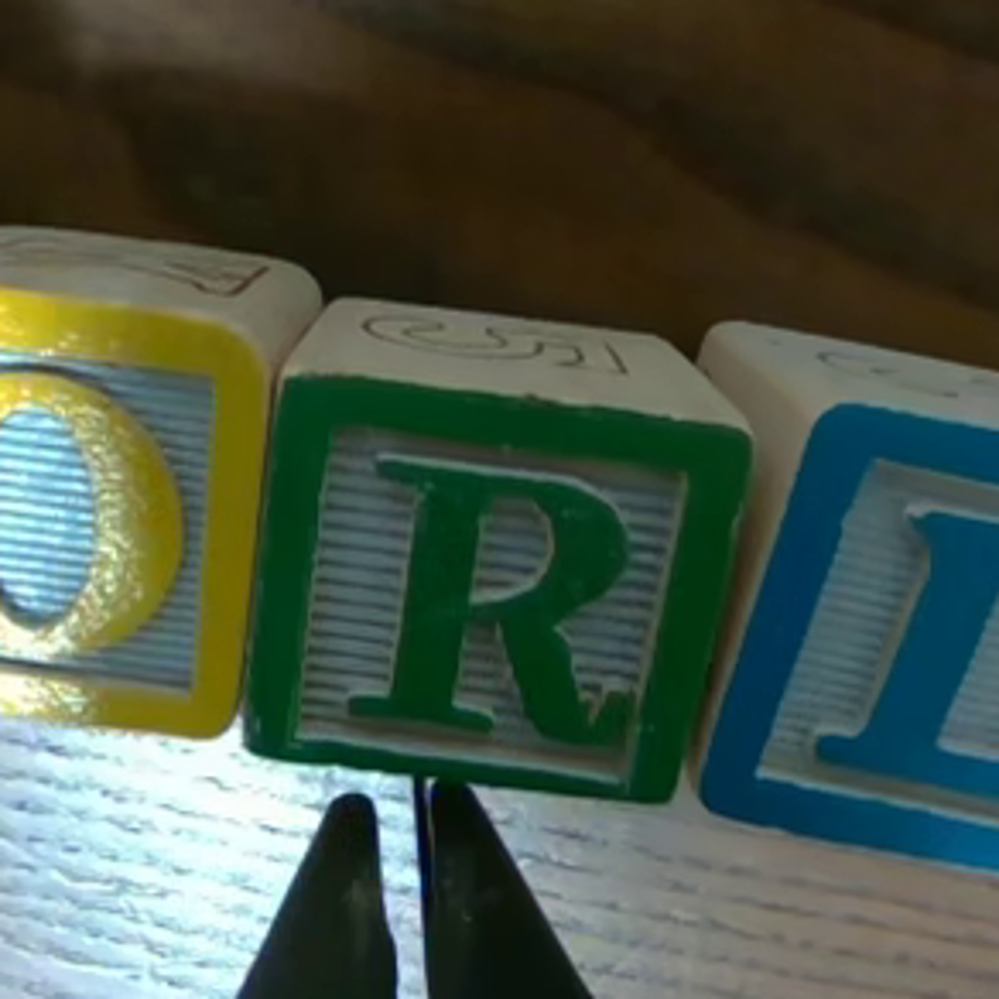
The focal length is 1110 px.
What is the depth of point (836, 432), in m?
0.07
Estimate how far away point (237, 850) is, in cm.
11.4
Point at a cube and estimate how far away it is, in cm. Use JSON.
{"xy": [42, 360], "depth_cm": 6.9}
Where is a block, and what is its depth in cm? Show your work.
Pixel: (511, 453)
Opposite edges: (269, 522), (728, 578)
Apparent size = sqrt((728 - 269)**2 + (578 - 522)**2) = 462 px
Real size ~ 2.9 cm
Depth = focal length * real size / apparent size = 1110 * 2.9 / 462 = 7.0 cm
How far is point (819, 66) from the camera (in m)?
0.09
